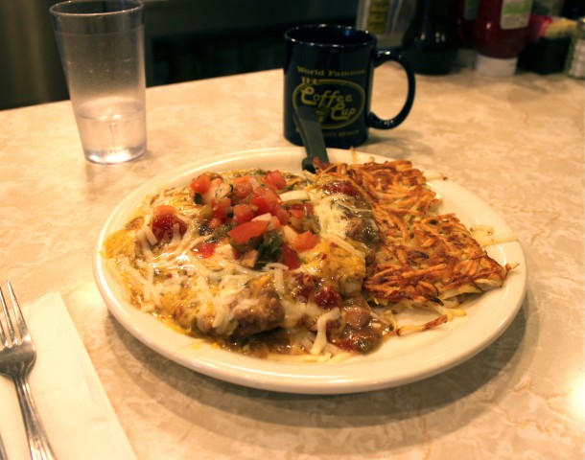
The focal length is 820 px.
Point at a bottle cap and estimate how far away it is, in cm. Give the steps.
Position in the image: (496, 66)
Edges: (476, 63), (515, 68)
Span in pixels = √((515 − 476)² + (68 − 63)²) = 39 px
True span ≈ 4.9 cm
Distance = focal length × true span ÷ span in pixels = 820 × 4.9 ÷ 39 = 103.0 cm
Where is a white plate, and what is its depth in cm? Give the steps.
Position in the image: (355, 370)
Edges: (98, 286), (516, 312)
Span in pixels = √((516 − 98)² + (312 − 286)²) = 419 px
True span ≈ 24.1 cm
Distance = focal length × true span ÷ span in pixels = 820 × 24.1 ÷ 419 = 47.2 cm
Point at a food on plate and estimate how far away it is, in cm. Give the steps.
Position in the image: (300, 259)
Edges: (105, 256), (507, 264)
Span in pixels = √((507 − 105)² + (264 − 256)²) = 402 px
True span ≈ 25.9 cm
Distance = focal length × true span ÷ span in pixels = 820 × 25.9 ÷ 402 = 52.8 cm
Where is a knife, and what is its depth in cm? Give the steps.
Position in the image: (310, 136)
Edges: (303, 105), (315, 172)
Span in pixels = √((315 − 303)² + (172 − 105)²) = 68 px
True span ≈ 5.8 cm
Distance = focal length × true span ÷ span in pixels = 820 × 5.8 ÷ 68 = 69.9 cm
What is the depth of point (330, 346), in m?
0.49
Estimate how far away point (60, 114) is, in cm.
84.5
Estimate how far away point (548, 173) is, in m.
0.76
